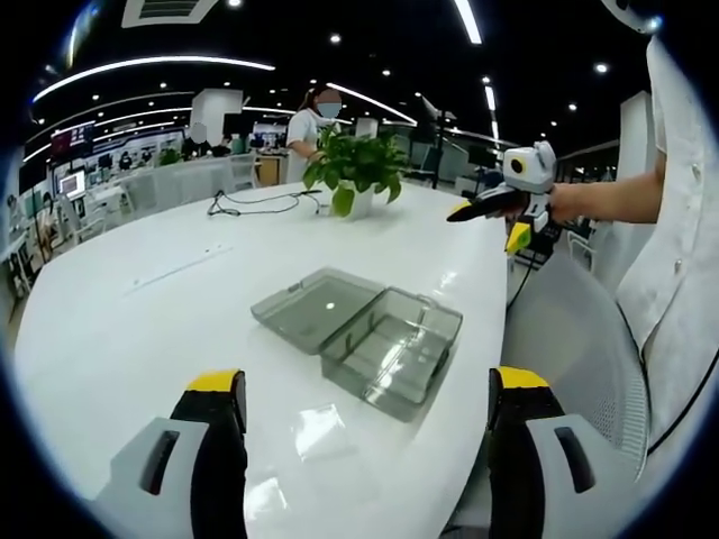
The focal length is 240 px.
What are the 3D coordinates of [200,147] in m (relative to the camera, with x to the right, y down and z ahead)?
(-2.610, -1.917, 2.731)

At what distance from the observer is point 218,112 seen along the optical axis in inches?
144.14

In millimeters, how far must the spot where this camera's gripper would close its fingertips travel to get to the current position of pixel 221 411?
77

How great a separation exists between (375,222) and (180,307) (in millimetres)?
608

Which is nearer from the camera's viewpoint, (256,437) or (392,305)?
(256,437)

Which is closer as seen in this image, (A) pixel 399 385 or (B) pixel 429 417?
(B) pixel 429 417

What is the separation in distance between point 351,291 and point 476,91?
510.0 centimetres

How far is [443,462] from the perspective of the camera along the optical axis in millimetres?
156

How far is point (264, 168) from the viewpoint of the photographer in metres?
4.05

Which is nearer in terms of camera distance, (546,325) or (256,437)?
(256,437)

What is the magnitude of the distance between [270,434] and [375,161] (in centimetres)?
68.1

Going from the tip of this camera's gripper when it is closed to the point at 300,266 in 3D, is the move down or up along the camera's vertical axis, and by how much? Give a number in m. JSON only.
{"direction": "up", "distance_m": 0.061}

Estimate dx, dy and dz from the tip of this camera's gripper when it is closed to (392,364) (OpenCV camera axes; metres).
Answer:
(0.030, 0.057, 0.151)

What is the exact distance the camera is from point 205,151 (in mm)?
2814

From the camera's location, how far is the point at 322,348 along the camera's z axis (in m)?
0.23

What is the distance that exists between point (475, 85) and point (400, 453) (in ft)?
16.82

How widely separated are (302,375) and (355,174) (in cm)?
58.4

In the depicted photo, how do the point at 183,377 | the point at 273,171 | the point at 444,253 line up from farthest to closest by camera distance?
the point at 273,171 > the point at 444,253 > the point at 183,377

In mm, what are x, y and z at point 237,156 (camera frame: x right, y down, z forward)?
(-1628, -1429, 2477)

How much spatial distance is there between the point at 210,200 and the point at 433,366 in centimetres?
107.7

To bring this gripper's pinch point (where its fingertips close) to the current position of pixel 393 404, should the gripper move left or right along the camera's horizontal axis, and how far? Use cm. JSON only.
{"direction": "right", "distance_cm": 2.7}

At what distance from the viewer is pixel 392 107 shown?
4.66 m

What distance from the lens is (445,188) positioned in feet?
16.29

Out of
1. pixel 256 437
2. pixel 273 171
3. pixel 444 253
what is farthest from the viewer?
pixel 273 171

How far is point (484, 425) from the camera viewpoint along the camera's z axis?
0.19 metres

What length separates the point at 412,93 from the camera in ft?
13.27

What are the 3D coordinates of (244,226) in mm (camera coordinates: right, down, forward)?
(-347, -121, 615)
